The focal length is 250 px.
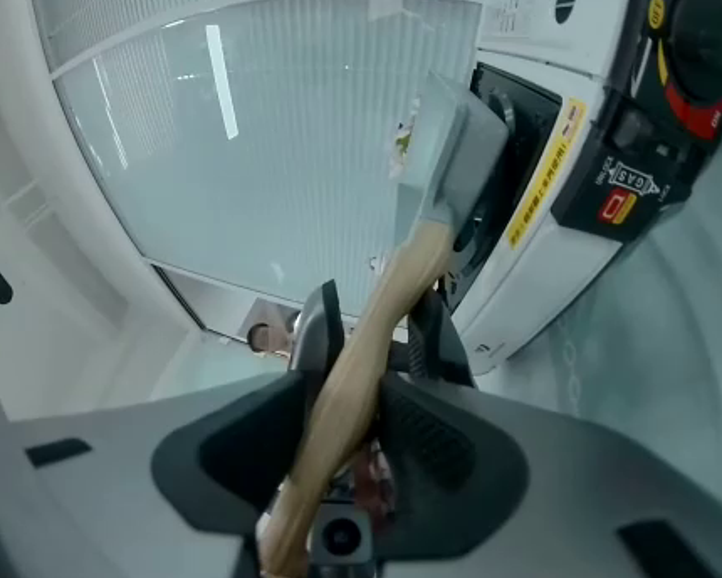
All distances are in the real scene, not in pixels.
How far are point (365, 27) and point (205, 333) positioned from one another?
2378 mm

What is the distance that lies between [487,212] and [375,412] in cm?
14.5

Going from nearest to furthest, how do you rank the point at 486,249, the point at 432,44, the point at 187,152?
the point at 486,249 < the point at 432,44 < the point at 187,152

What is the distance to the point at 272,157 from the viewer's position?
60.3 centimetres

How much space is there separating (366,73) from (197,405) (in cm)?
58.2

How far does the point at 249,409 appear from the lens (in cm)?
7.9

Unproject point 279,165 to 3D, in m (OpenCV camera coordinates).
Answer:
(-0.223, -0.337, 0.621)

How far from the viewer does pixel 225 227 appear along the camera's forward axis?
87.5cm

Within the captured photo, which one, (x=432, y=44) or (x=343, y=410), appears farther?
(x=432, y=44)

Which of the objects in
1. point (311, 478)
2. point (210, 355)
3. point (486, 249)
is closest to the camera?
point (311, 478)

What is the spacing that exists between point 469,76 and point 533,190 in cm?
45.7

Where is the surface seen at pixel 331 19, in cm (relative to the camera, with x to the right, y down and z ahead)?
(-4.5, -51.0, 32.2)

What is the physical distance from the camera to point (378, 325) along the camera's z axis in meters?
0.113

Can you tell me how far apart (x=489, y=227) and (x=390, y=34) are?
0.459 metres

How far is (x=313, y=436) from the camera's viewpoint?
103 millimetres

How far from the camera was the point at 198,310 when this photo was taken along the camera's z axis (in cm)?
189.9

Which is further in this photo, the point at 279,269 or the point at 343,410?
the point at 279,269

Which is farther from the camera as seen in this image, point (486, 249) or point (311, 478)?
point (486, 249)

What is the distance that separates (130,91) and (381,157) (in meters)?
0.838

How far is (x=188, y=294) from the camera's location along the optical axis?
1.739m

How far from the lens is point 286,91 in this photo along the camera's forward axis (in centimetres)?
45.5

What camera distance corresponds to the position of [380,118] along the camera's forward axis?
1.570 ft

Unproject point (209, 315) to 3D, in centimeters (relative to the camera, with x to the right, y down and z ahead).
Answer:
(-132.9, 26.3, 202.9)
